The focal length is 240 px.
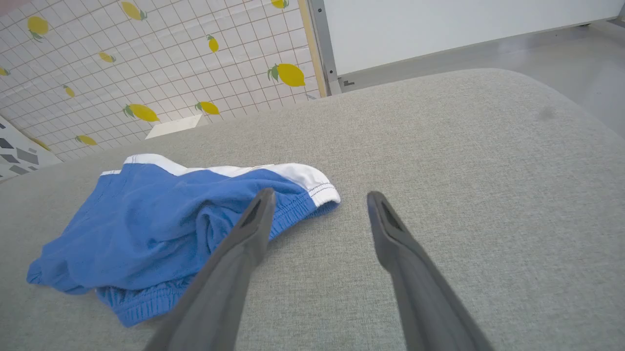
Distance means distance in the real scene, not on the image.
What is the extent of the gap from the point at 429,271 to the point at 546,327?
0.131 metres

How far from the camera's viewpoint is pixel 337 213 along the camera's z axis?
20.5cm

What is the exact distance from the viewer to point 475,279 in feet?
0.503

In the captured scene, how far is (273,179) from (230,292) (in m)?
0.139

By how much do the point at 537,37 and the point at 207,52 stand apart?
1.212m

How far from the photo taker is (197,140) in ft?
1.169

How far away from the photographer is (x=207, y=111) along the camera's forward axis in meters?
0.899

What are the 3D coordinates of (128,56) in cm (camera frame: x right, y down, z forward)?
(-58.7, -37.7, 74.5)

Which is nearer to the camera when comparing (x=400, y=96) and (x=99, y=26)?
(x=400, y=96)

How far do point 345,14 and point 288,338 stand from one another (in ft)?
3.112

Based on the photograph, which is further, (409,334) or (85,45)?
(85,45)

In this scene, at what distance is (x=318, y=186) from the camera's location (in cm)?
20.1

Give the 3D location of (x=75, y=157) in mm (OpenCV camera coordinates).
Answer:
(-1061, -78, 1042)

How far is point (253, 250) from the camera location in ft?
0.265

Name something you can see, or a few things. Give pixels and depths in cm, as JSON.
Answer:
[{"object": "garment", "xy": [146, 224], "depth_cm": 18.2}]

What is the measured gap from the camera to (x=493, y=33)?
0.877m

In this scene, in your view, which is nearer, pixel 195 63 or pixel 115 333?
pixel 115 333

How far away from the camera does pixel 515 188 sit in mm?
189
